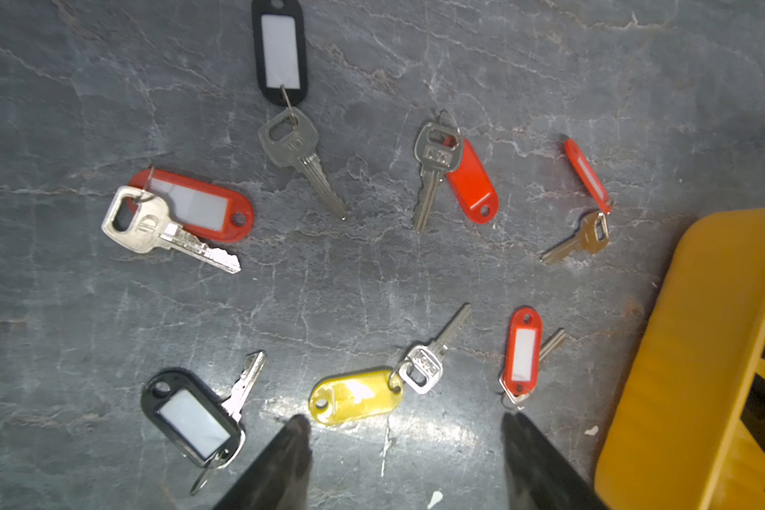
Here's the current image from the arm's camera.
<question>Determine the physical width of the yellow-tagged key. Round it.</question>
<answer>~0.02 meters.</answer>
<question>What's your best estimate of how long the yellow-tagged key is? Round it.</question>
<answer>~0.05 meters.</answer>
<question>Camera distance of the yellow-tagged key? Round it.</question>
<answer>~0.17 meters.</answer>
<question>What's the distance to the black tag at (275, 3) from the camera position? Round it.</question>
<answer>~0.15 meters.</answer>
